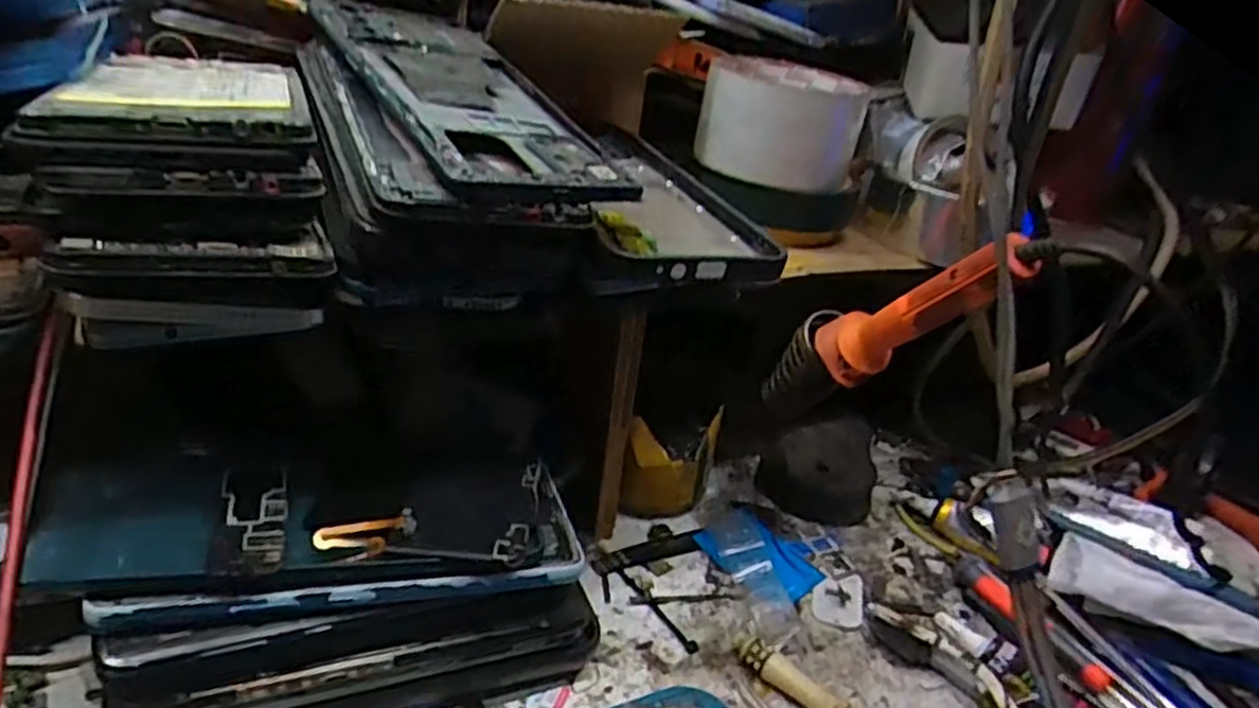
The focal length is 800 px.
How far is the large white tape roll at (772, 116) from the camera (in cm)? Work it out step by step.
Edge pixels: (700, 105), (858, 142)
Real size ≈ 8.7 cm
Size in the image = √((858 − 700)² + (142 − 105)²) = 162 px
Distance from the camera = focal length × real size ÷ size in the image = 800 × 8.7 ÷ 162 = 43.0 cm
